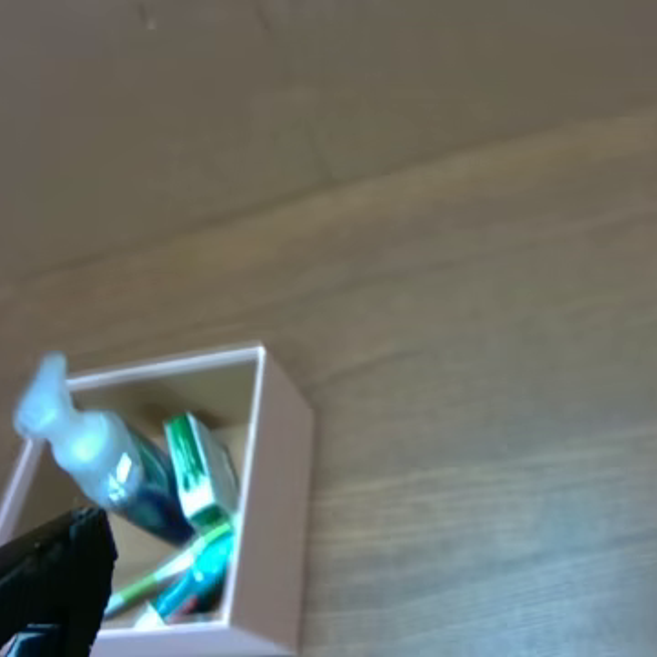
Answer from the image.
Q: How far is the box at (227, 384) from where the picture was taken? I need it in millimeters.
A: Depth: 471mm.
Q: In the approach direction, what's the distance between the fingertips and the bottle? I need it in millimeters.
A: It's 251mm.
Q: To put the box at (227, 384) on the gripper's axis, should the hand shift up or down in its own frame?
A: Go down.
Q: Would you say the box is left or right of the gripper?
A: My answer: left.
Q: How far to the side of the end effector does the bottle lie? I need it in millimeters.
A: Estimate: 183mm to the left.
